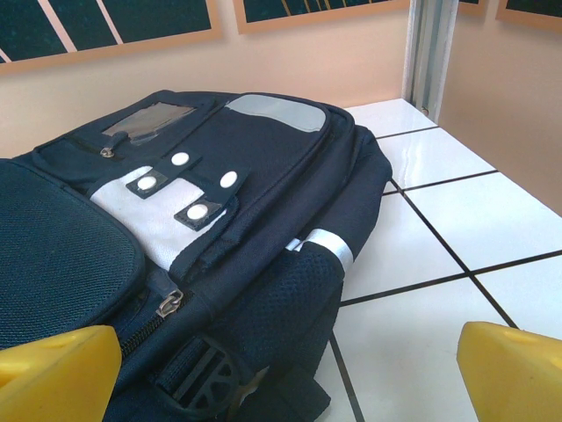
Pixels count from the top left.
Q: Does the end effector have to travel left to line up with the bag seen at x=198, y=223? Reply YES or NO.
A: YES
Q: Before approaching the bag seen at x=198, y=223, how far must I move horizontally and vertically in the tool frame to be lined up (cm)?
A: left by 5.6 cm, down by 3.3 cm
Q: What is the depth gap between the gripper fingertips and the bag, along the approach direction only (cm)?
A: 13.0 cm
